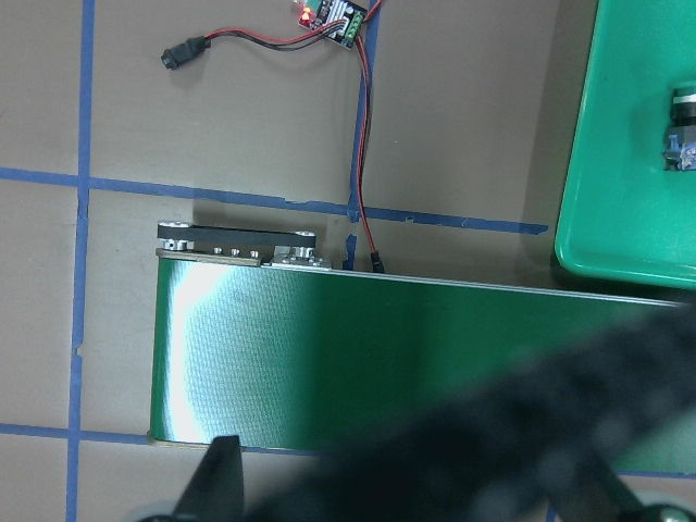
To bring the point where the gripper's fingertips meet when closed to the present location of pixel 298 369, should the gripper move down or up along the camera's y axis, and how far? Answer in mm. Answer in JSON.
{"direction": "down", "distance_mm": 28}

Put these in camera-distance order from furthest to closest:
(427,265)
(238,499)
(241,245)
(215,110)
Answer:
(427,265) > (215,110) > (241,245) > (238,499)

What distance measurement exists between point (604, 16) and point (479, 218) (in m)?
0.203

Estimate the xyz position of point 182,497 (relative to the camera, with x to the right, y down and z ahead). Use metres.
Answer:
(-0.038, 0.053, 0.114)

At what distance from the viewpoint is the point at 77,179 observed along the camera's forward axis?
444 mm

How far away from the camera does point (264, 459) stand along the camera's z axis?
1.616 ft

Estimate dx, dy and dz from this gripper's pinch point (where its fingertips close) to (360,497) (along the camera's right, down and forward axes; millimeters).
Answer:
(-9, 37, 42)

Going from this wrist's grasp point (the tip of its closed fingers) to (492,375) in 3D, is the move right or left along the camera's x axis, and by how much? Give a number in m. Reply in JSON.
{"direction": "right", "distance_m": 0.105}

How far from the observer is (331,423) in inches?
16.34

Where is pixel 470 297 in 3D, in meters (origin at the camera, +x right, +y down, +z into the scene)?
(0.097, 0.028, 0.409)

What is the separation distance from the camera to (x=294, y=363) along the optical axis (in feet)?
1.332

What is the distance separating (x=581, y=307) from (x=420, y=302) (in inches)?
5.37

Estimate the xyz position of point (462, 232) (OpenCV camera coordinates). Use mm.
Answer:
(104, -29, 471)

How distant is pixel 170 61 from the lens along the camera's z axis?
1.376ft

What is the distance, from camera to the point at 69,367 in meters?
0.468

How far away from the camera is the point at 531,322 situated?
1.368ft

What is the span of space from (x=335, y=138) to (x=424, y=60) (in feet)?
0.343

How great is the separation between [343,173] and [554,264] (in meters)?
0.219

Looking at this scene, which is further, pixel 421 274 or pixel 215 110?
pixel 421 274

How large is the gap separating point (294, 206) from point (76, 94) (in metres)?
0.208

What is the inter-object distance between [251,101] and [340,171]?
0.098 meters

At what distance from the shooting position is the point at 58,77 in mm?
430

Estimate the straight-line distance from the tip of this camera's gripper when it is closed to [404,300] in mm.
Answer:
248

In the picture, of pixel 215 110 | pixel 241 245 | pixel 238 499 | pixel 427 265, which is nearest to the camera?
pixel 238 499

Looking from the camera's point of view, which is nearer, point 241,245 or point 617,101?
point 241,245

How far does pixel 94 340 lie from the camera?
1.528 feet

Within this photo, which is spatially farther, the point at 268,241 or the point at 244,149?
the point at 244,149
